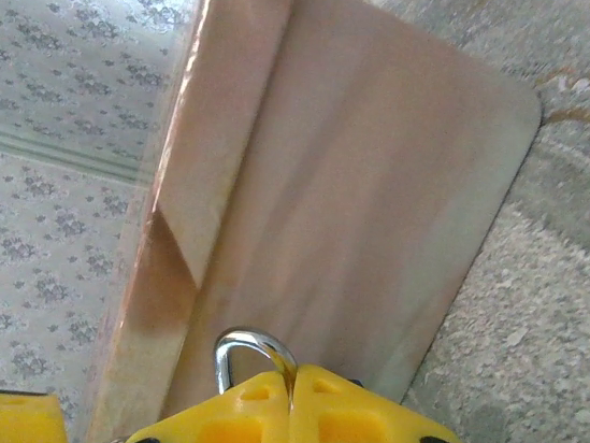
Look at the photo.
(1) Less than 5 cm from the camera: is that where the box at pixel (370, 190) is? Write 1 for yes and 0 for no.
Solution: 0
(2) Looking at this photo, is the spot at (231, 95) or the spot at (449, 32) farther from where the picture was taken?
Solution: the spot at (449, 32)
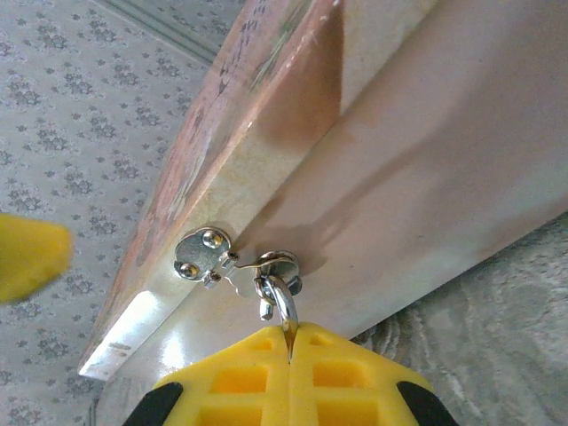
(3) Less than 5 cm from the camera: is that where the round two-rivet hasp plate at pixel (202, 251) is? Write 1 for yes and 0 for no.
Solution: 0
